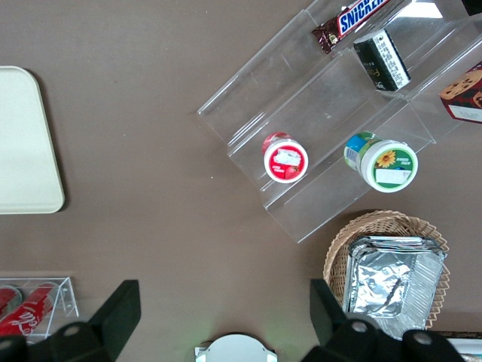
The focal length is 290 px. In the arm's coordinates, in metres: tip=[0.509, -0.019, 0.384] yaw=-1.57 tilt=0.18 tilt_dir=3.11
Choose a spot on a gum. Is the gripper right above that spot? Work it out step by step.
Gum: pixel (385, 163)
Spot straight below the gripper: (240, 150)
Offset right in the picture: about 0.155 m
Offset up in the picture: about 0.023 m (measured parallel to the ground, though from here the point appears below the landing spot)
Picture right, in the arm's axes = (cos(yaw), sin(yaw)) = (cos(-1.57), sin(-1.57)) = (0.001, -1.000)
Picture up, in the arm's axes = (-sin(yaw), cos(yaw)) = (1.000, 0.001)
Move = offset right * picture right + offset up * picture up = 0.155 * (0.001, -1.000) + 0.023 * (1.000, 0.001) = (0.023, -0.155) m
New position = tip + move = (0.509, -0.019) + (0.023, -0.155) = (0.532, -0.174) m
Distance to move = sqrt(0.023^2 + (-0.155)^2) = 0.157 m
Lined up (within 0.02 m)? 0.157 >= 0.02, so no
